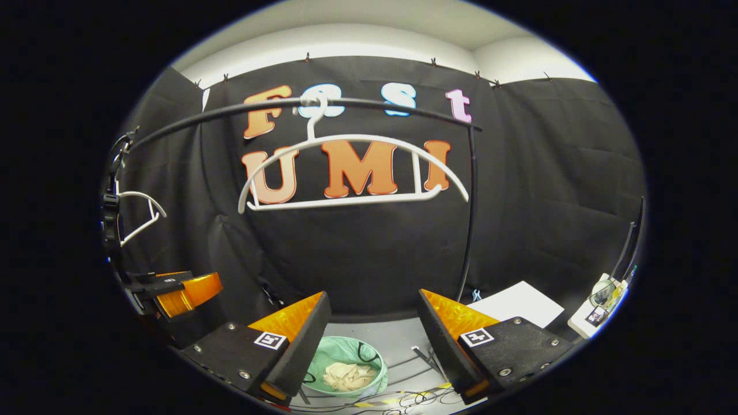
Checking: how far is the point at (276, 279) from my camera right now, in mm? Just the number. 967
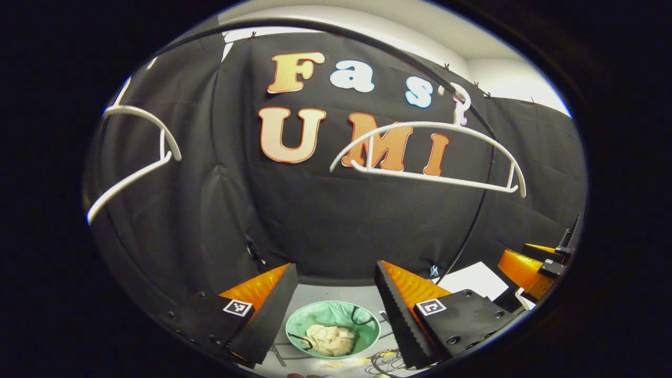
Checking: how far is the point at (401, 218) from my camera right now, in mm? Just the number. 972
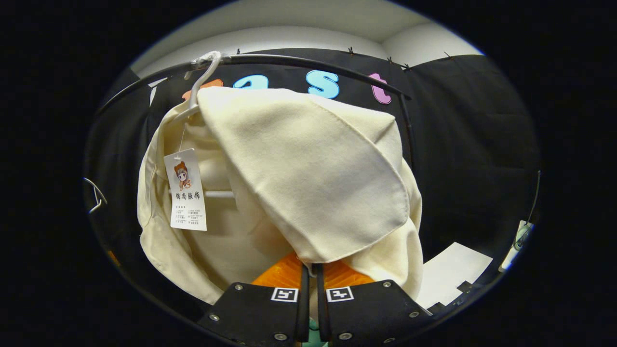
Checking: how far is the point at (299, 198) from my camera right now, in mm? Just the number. 91
